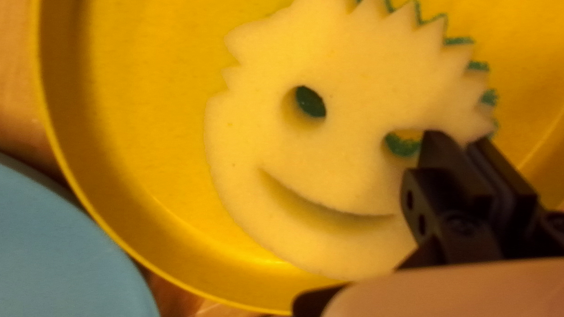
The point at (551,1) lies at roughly 21cm from the camera.
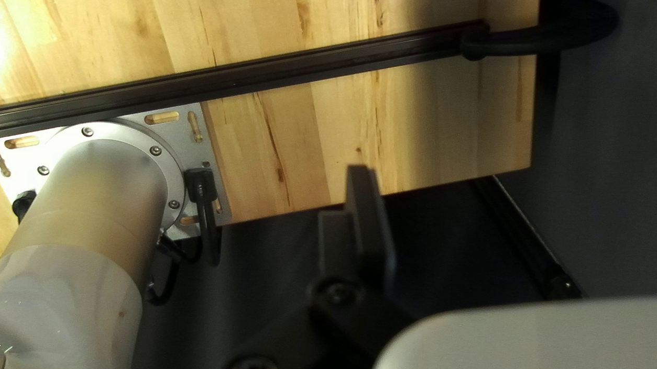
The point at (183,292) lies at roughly 71cm from the camera.
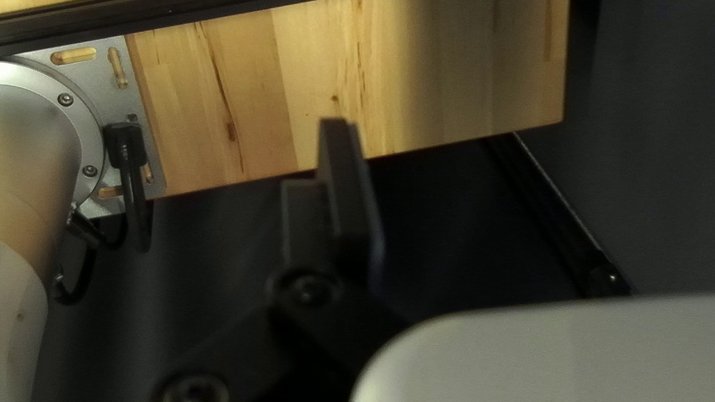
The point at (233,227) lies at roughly 74cm from the camera.
